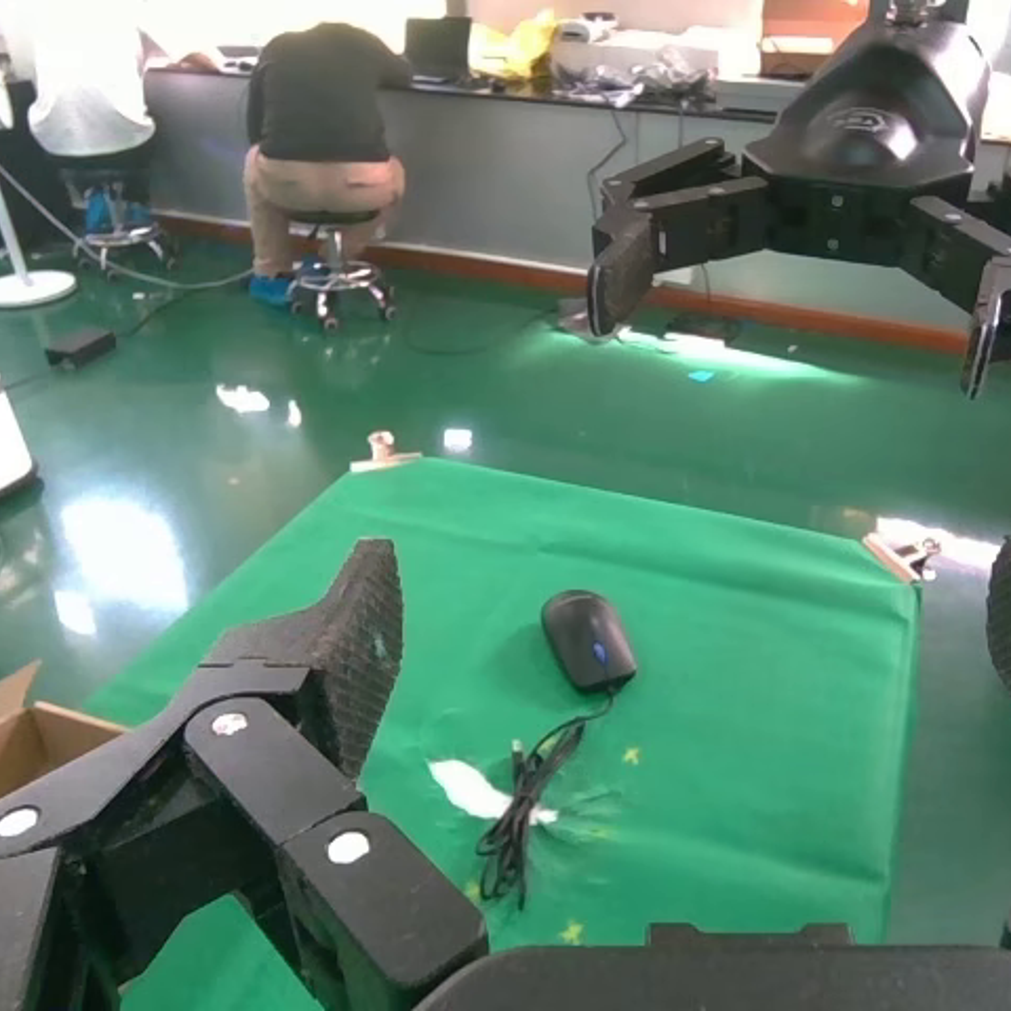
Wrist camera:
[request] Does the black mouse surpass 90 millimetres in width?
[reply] no
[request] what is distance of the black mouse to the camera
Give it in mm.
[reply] 701 millimetres
